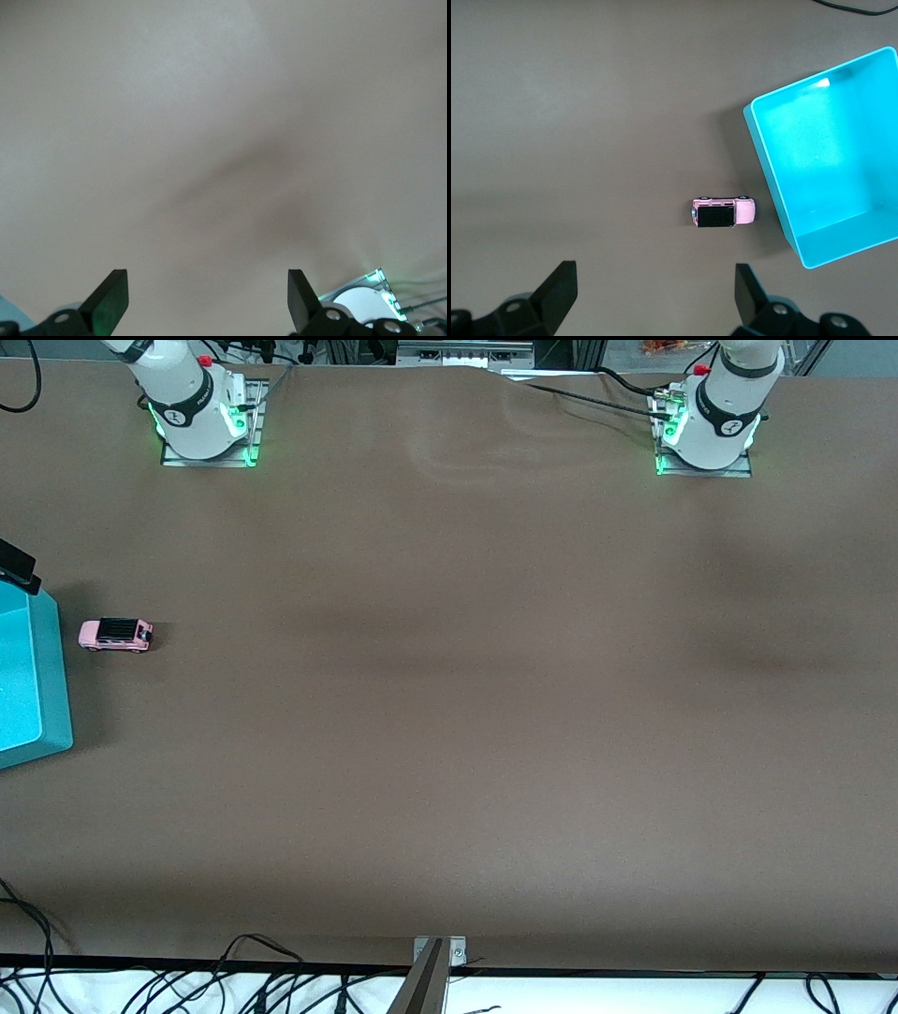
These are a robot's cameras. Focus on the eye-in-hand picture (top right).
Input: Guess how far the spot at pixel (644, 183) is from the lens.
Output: Its depth is about 55.9 cm.
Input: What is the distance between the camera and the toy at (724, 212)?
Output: I'd estimate 52.5 cm.
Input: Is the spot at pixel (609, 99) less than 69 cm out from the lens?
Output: Yes
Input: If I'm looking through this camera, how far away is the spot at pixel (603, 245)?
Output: About 58.1 cm from the camera.
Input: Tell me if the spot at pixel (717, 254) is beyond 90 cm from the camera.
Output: No
